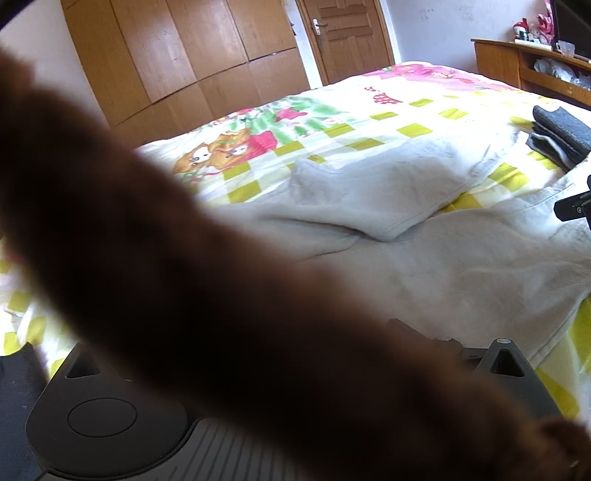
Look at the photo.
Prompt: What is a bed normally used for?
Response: A bed is normally used for sleeping or resting.

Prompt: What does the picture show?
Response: A blurry brown arm crosses the view of a bedroom, where grey clothing lies on a bed with a colorful checked sheet and black gripper parts show at the bottom.

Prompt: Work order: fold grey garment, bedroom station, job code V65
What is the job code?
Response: The job code is V65.

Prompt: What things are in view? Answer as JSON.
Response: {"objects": ["bed", "checked sheet with cartoon print", "light grey clothing", "folded dark cloth", "wooden wardrobe", "door", "wooden cabinet", "blurry brown arm", "black gripper parts"]}

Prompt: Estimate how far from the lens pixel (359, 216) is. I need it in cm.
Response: 25.8 centimetres.

